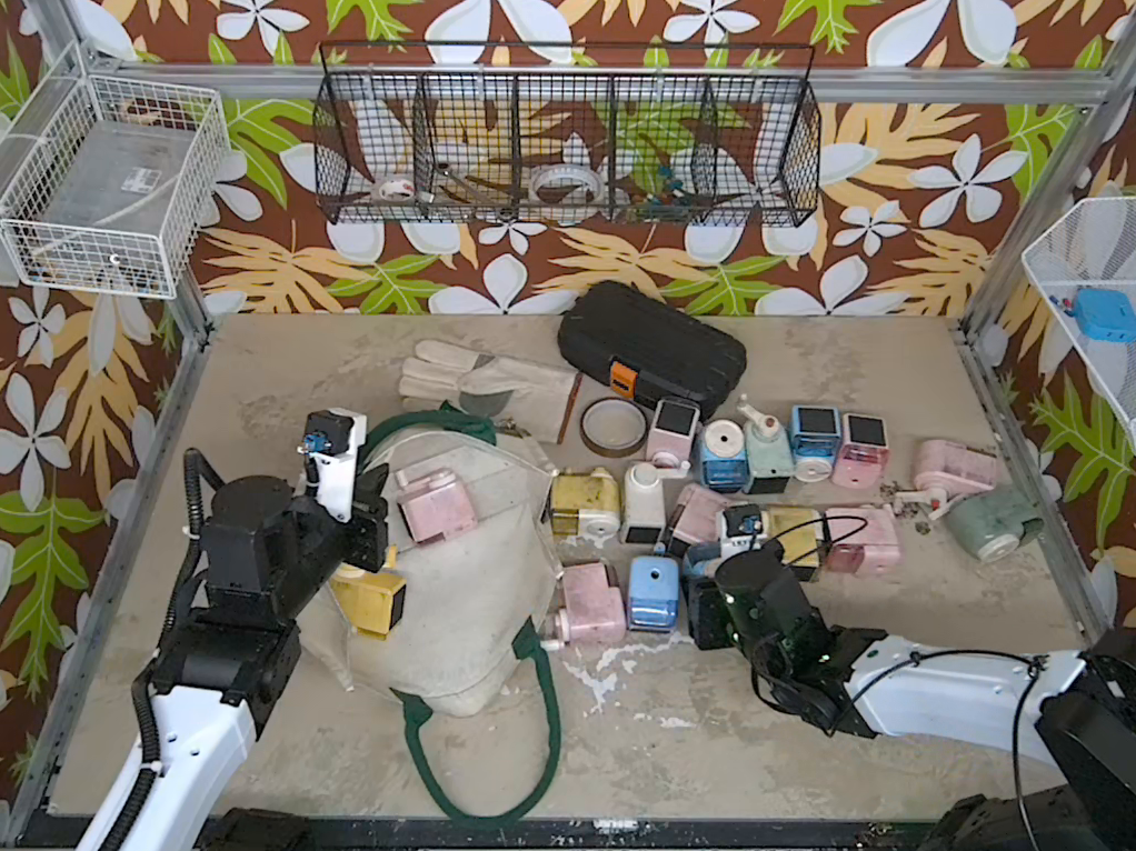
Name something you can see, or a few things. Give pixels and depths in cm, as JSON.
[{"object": "green pencil sharpener", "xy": [769, 472], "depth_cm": 99.7}, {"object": "green sharpener in bag", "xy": [993, 522], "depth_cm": 96.1}, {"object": "blue object in basket", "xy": [1100, 313], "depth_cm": 87.6}, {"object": "black wire basket", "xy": [546, 133], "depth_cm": 100.0}, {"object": "black hard case", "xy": [646, 347], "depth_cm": 112.9}, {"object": "brown tape roll", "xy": [611, 427], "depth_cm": 111.1}]
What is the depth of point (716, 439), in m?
1.003
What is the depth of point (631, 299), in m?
1.195
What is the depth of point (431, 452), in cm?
97.3
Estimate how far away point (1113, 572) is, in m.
0.976
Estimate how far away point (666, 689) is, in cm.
89.2
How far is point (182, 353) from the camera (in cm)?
125.0
